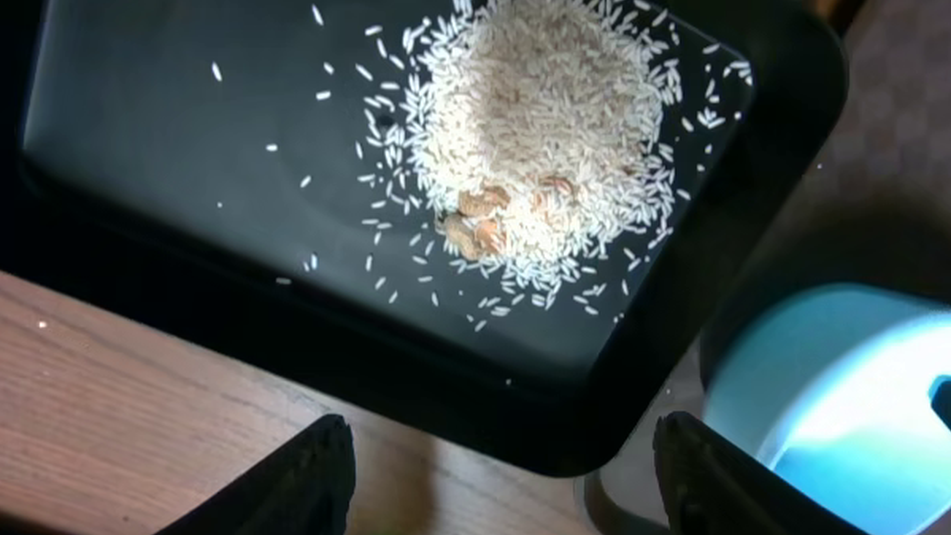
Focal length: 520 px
Input: Need to know: does aligning with the black tray at (x=153, y=265) require a leftward move of the jaws?
A) Yes
B) No
Output: A
